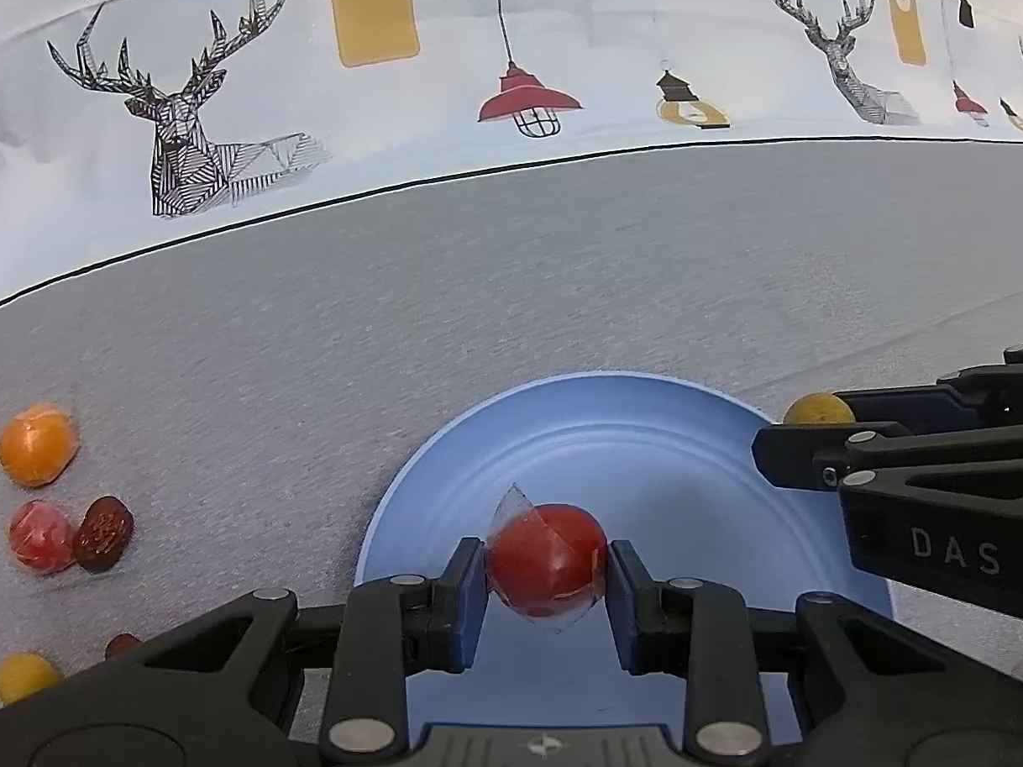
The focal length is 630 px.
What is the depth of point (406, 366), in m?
0.28
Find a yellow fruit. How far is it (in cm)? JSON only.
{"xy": [826, 404], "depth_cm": 18.1}
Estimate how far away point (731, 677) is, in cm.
7.3
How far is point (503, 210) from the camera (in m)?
0.36
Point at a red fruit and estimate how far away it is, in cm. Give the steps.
Pixel: (547, 559)
Opposite edges: (528, 511), (569, 610)
Apparent size = sqrt((569 - 528)^2 + (610 - 511)^2) = 107 px
True size ≈ 2.5 cm
Depth = focal length * true size / apparent size = 630 * 2.5 / 107 = 14.7 cm
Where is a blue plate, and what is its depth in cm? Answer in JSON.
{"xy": [649, 453], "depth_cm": 26.2}
